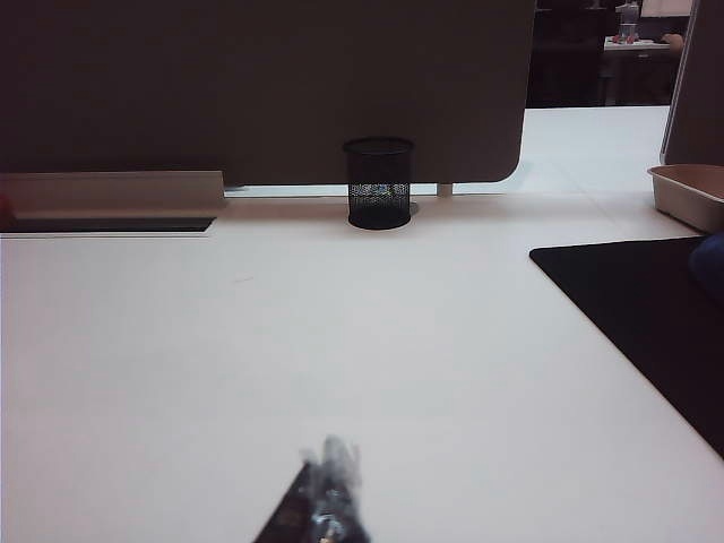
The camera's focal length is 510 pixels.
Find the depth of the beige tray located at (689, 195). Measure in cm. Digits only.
62.2
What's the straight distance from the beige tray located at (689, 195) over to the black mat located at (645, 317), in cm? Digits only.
26.2
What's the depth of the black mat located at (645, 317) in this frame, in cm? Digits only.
44.8
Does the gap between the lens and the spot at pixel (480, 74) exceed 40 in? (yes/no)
No
